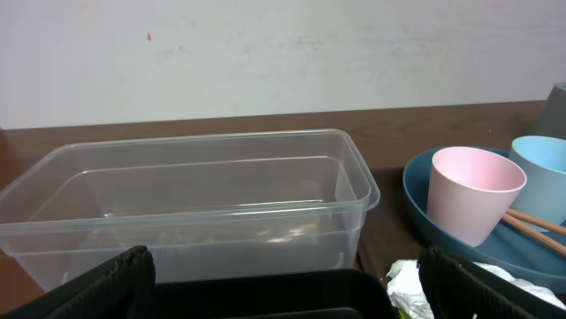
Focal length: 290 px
Prompt: Of the blue plate at pixel (508, 251) and the light blue cup at pixel (537, 153), which would the gripper's fingertips have to travel farther to reach?
Response: The light blue cup.

Prompt: Is the pink cup at pixel (478, 181) down or up from the blue plate at pixel (508, 251) as it appears in the image?
Response: Up.

Prompt: With the gripper not moving, is it right or left that the pink cup at pixel (478, 181) must go in the image to align with it?
Response: Left.

